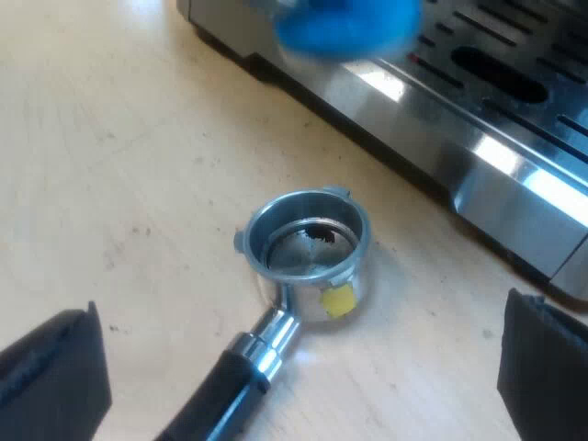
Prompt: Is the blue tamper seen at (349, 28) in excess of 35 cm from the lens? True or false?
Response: false

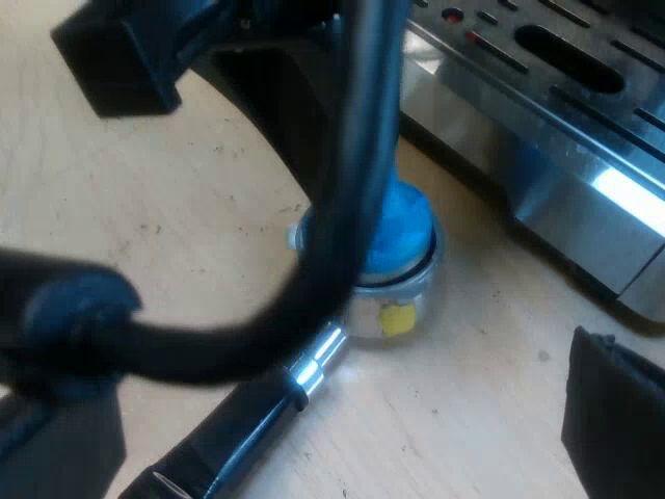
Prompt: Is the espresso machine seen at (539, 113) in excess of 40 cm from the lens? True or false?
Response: false

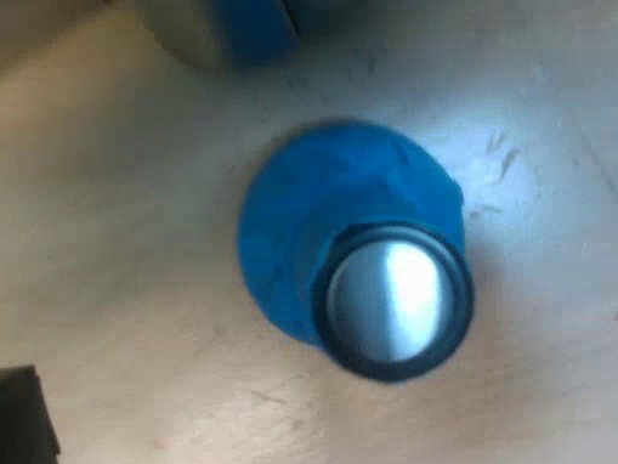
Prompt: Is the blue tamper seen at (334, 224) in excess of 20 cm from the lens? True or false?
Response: false

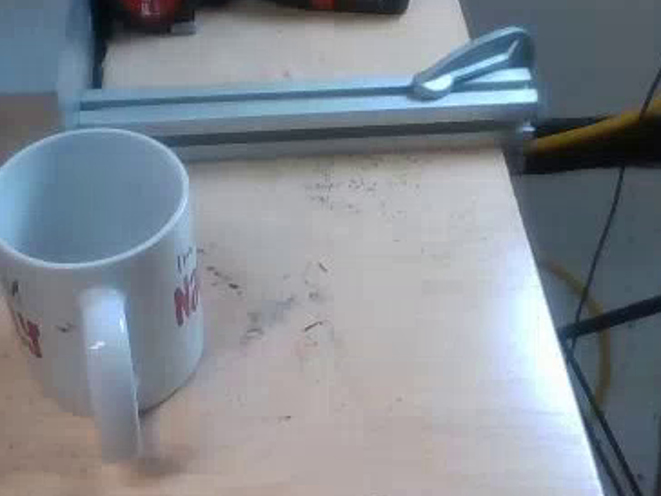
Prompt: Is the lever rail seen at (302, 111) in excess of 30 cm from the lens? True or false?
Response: true

